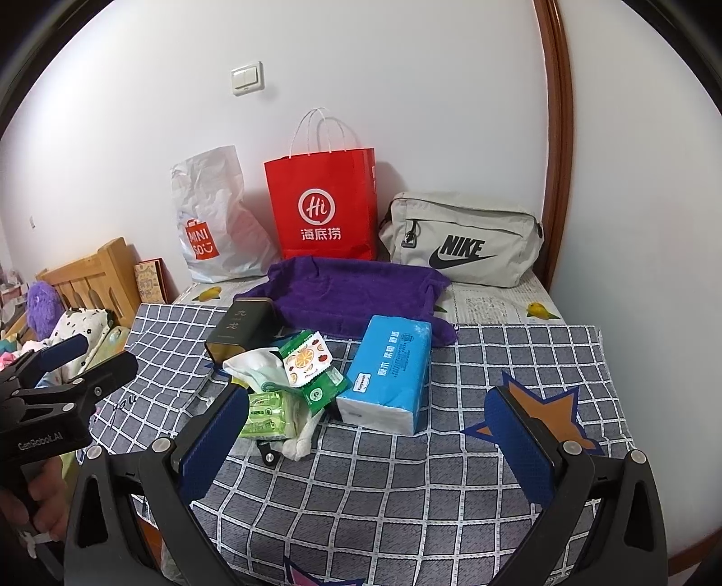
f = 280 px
width across the blue tissue pack	3.8 inches
farther from lens, the purple towel or the blue tissue pack	the purple towel
the blue tissue pack at x=388, y=374 / the purple towel at x=356, y=292 distance	10.8 inches
